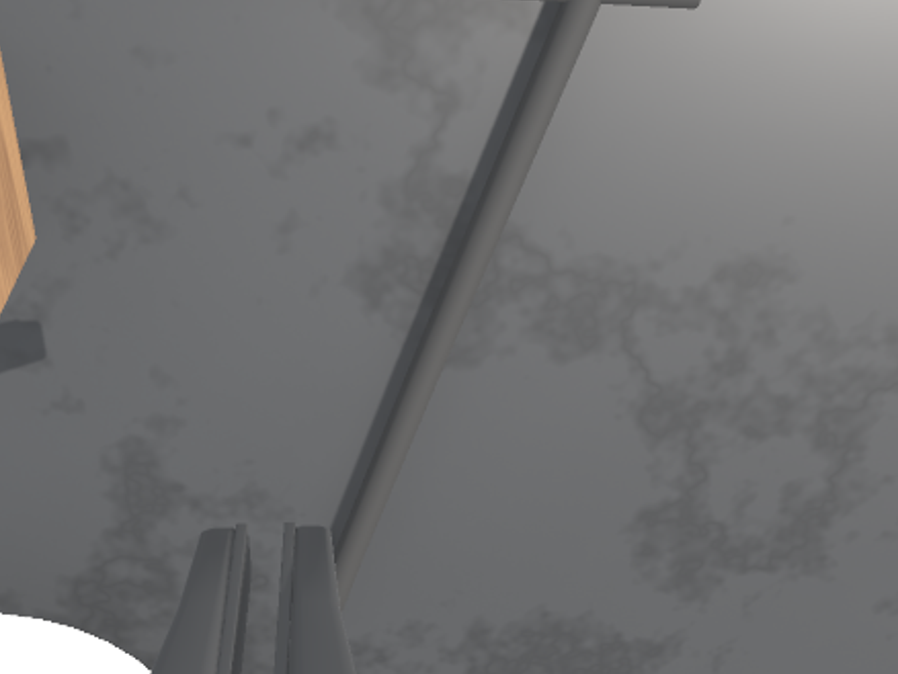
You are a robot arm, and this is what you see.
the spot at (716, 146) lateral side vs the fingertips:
right
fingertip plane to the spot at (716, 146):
2.8 inches
